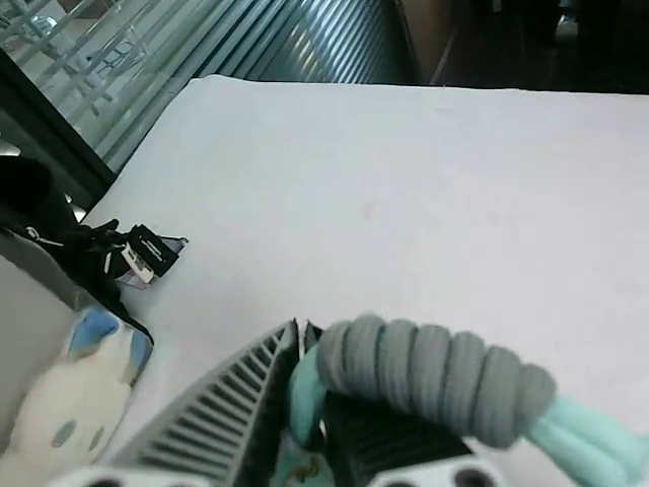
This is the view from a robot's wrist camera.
Work out how far pixel [406, 192] is from the camera's viewpoint. Report lengths in mm. Return JSON. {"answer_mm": 378}
Give me the range from the camera to pixel [223, 177]. Report lengths in mm. Return JSON. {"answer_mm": 441}
Pixel [214, 326] closer than pixel [614, 385]? Return JSON. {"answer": false}
Checking: how far is pixel [471, 132] from my camera right now (mm)? Return JSON. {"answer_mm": 397}
how far away is pixel [482, 166] from pixel [614, 385]
Report lengths in mm. Return JSON. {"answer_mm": 185}
Less than 500 mm from the camera: is that where pixel [464, 203] is? Return JSON. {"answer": true}
Camera-to-pixel [482, 166] range (mm)? Return JSON. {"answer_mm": 374}
